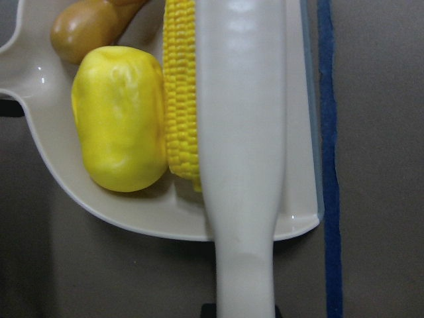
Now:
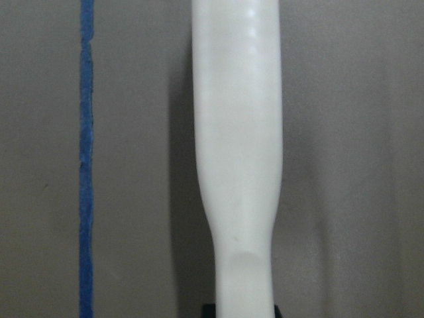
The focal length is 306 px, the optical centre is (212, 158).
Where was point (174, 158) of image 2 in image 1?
out of view
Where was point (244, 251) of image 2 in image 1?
moved
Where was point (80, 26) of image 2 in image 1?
out of view
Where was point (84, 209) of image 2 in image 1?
[326, 123]
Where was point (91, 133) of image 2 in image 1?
[331, 37]
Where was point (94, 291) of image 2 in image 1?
[341, 214]
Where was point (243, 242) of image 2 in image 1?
moved
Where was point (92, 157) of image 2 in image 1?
[333, 64]
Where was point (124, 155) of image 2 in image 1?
[374, 57]
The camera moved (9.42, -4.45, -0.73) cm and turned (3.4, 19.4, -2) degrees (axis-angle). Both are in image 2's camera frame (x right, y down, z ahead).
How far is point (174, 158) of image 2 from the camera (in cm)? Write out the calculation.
In image 1: out of view, so can't triangulate
Estimated depth ≈ 21.6 cm
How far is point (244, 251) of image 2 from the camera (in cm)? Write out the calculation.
In image 1: it moved, so can't triangulate
Estimated depth ≈ 12.4 cm
